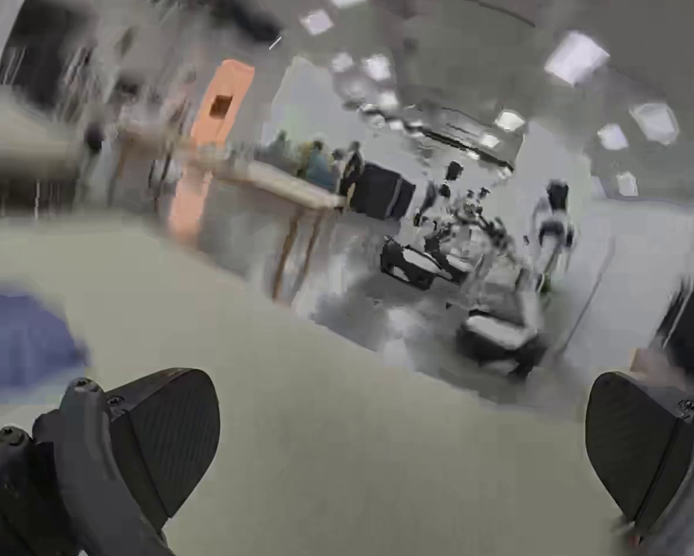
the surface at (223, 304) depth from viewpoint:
0.99m
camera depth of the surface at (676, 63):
2.78m
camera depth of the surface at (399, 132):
7.97m
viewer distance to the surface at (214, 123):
6.83m
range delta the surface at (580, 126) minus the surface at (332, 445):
3.80m
